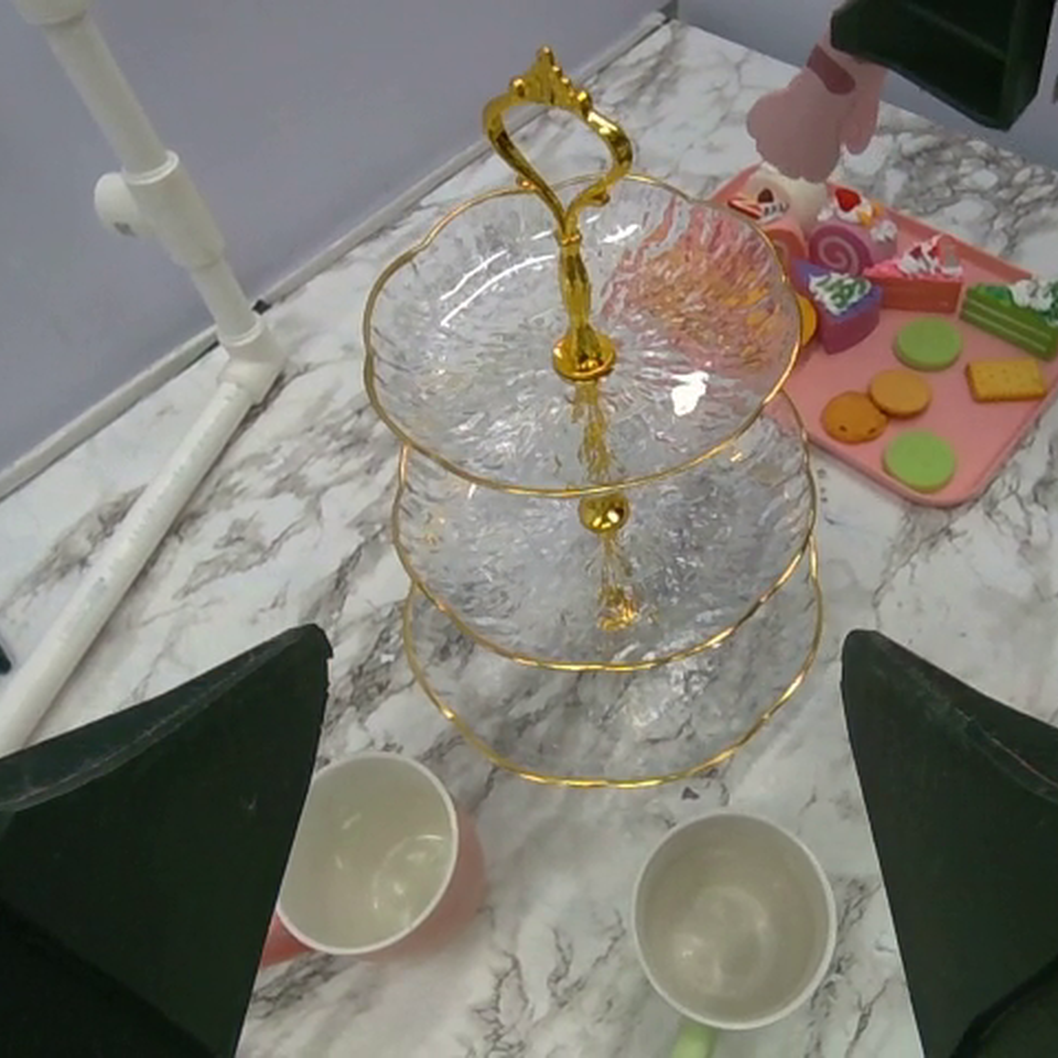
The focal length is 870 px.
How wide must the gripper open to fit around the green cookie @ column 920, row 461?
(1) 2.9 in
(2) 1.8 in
2
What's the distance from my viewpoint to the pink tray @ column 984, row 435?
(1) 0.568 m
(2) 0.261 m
1
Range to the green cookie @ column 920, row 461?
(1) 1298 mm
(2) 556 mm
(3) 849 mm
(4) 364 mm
2
